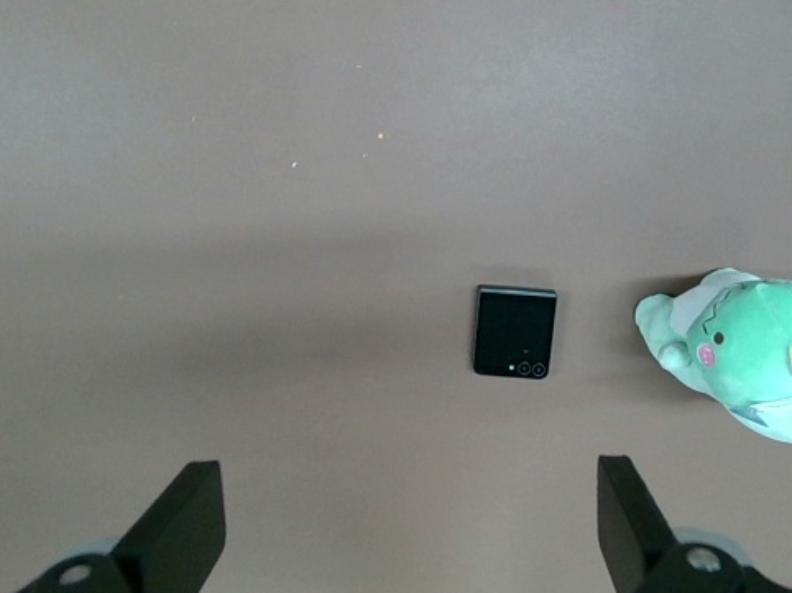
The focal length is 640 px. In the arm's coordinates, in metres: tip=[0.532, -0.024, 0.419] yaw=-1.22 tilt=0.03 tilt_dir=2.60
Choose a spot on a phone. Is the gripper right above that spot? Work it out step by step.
Phone: pixel (515, 330)
Where the gripper would land: (446, 242)
Error right in the picture ≈ 0.063 m
Error up in the picture ≈ -0.082 m
Picture right, in the arm's axes = (cos(yaw), sin(yaw)) = (cos(-1.22), sin(-1.22)) = (0.344, -0.939)
Picture up, in the arm's axes = (-sin(yaw), cos(yaw)) = (0.939, 0.344)
Move = error right · picture right + error up · picture up = 0.063 · (0.344, -0.939) + (-0.082) · (0.939, 0.344) = (-0.055, -0.087) m
Target = tip + move = (0.532, -0.024) + (-0.055, -0.087) = (0.477, -0.111) m
Distance to move = √((-0.055)² + (-0.087)²) = 0.103 m
Lined up (within 0.02 m)? 0.103 ≥ 0.02, so no
